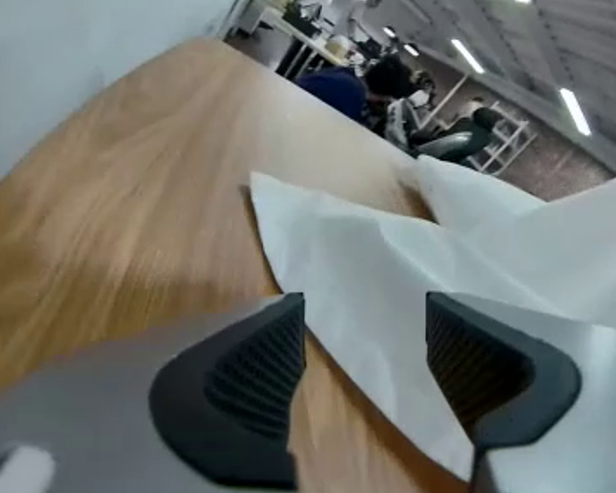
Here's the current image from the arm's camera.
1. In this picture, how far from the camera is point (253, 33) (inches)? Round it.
Around 130 in.
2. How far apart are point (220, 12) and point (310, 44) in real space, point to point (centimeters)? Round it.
Around 124 cm.
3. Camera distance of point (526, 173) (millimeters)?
Around 3936 mm.
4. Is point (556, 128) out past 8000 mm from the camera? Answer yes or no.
No.
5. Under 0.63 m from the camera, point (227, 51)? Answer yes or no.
Yes.
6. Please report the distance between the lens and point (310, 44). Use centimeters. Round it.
Around 131 cm.
